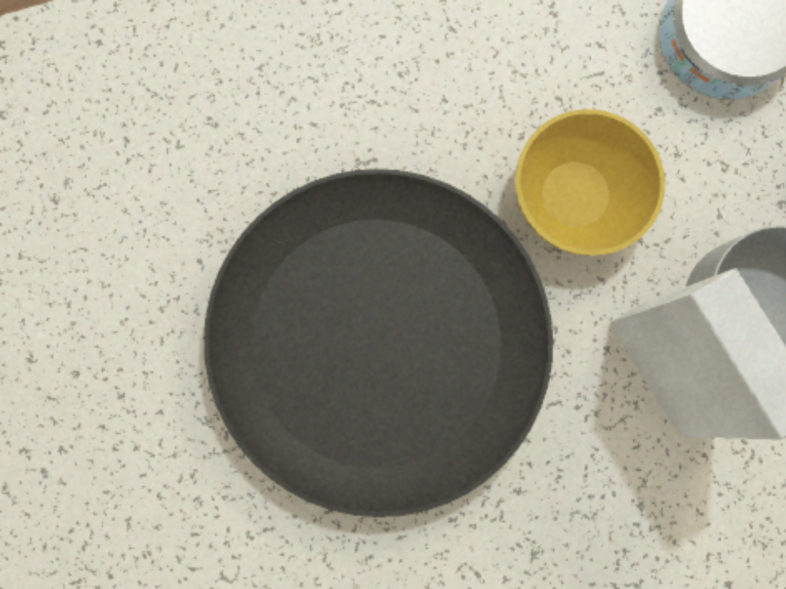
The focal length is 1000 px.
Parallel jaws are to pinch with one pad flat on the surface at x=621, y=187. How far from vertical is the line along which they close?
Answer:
roughly 45 degrees
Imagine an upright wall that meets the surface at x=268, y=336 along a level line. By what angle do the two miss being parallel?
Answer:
roughly 90 degrees
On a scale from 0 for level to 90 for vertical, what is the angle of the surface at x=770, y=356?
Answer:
roughly 0 degrees
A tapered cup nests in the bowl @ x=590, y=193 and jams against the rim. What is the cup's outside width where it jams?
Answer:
roughly 0.082 metres
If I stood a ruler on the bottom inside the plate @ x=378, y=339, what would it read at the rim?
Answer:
roughly 0.021 metres
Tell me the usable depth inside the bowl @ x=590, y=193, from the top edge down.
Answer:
roughly 0.034 metres
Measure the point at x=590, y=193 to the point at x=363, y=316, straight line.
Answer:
roughly 0.161 metres
